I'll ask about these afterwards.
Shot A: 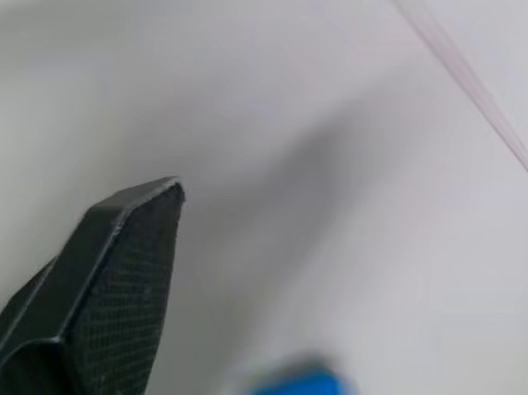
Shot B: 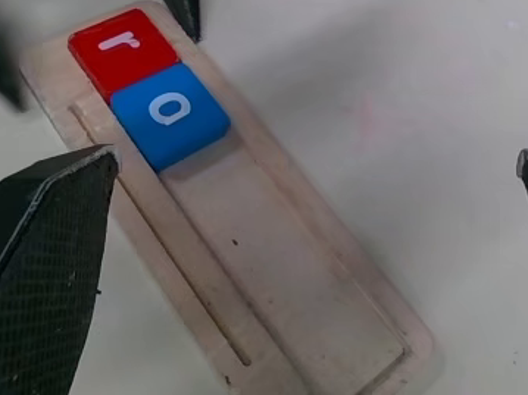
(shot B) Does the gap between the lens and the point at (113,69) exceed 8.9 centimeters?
Yes

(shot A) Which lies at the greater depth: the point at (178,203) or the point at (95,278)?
The point at (178,203)

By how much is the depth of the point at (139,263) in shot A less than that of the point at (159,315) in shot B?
11.4 centimeters

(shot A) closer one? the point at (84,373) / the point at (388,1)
The point at (84,373)

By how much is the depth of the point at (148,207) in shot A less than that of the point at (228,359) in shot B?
10.7 centimeters

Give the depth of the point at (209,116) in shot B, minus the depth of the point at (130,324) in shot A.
13.4 centimeters

